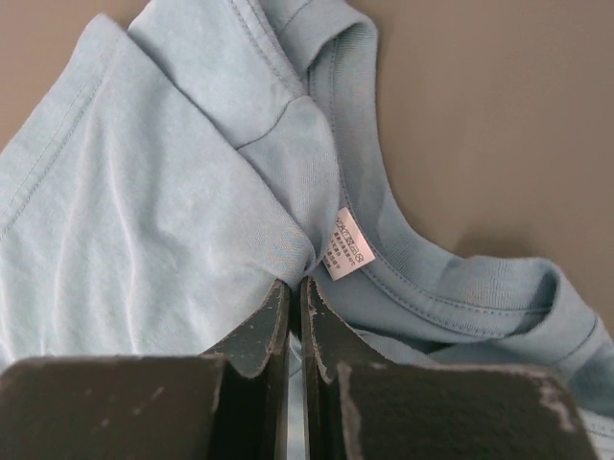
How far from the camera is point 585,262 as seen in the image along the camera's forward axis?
0.455ft

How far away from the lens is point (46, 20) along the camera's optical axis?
0.635 feet

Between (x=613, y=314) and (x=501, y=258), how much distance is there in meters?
0.04

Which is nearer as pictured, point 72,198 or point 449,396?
point 449,396

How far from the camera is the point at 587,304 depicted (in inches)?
5.48

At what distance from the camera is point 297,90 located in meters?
0.14

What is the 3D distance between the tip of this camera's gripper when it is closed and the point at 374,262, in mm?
32

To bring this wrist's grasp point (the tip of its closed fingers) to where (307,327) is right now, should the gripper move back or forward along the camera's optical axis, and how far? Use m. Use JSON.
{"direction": "back", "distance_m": 0.054}

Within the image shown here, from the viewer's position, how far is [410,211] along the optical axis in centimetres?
15.3

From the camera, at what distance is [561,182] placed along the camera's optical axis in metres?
0.14

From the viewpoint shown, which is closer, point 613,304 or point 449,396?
point 449,396

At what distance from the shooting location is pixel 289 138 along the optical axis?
14.5 cm

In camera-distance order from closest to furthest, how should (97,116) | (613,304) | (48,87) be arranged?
(613,304) < (97,116) < (48,87)

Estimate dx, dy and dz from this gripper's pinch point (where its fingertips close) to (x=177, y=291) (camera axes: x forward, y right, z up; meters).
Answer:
(0.012, -0.052, -0.005)

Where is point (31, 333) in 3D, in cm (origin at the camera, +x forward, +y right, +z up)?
(18.8, -14.0, -5.1)

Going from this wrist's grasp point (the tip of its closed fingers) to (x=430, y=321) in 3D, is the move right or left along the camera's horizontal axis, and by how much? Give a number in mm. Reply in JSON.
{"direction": "right", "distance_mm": 51}

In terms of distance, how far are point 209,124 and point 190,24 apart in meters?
0.04

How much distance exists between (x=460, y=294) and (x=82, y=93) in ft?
0.62

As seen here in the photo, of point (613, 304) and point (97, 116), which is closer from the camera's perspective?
point (613, 304)

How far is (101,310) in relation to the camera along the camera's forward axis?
0.579 ft

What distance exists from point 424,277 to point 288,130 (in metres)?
0.08

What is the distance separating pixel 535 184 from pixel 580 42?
54mm

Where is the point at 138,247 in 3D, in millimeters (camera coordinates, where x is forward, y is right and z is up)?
(163, -73, -6)

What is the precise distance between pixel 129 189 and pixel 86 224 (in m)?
0.03

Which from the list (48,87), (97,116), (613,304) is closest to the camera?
(613,304)

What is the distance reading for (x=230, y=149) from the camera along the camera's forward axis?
6.03 inches

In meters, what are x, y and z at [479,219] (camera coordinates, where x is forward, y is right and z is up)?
(0.147, 0.068, 0.005)
